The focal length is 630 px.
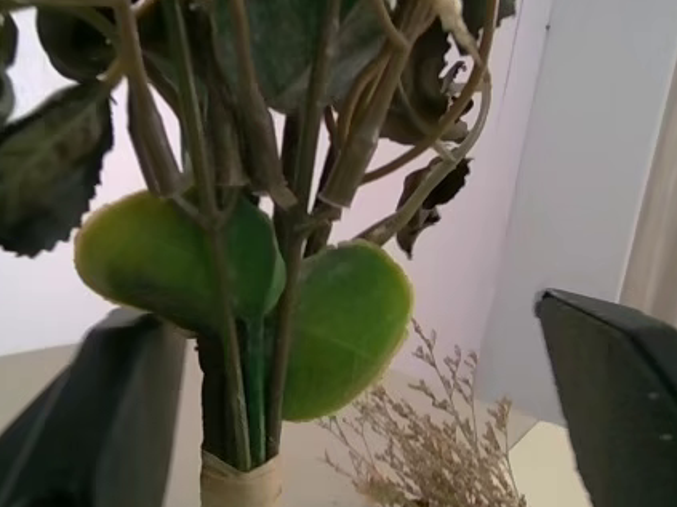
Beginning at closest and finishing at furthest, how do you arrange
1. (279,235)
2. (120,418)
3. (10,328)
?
(120,418) < (279,235) < (10,328)

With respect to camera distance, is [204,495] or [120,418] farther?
[204,495]

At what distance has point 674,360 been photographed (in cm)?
7.7

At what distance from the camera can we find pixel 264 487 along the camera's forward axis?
0.340 feet

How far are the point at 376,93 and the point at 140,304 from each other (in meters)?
0.045

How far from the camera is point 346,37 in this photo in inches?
3.20

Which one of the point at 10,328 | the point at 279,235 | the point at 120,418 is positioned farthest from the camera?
the point at 10,328

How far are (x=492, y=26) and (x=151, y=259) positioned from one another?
6.0 cm

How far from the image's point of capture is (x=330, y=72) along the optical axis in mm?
82

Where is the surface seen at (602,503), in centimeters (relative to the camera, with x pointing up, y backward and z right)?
(-3.4, -8.7, 3.6)

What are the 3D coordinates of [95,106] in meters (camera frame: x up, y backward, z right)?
(0.021, -0.088, -0.035)

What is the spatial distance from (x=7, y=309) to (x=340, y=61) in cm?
59.4

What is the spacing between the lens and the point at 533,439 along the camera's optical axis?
0.648 m

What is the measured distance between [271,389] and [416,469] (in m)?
0.272

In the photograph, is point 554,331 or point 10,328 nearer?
point 554,331

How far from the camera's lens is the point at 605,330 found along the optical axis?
0.086 m

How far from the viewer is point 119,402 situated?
0.072 m

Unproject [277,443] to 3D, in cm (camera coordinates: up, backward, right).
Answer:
(-3.1, -10.3, -1.0)

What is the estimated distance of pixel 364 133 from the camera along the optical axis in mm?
88

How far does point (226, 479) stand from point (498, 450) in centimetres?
27.4

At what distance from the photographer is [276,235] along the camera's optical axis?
0.299 ft

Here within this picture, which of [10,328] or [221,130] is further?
[10,328]
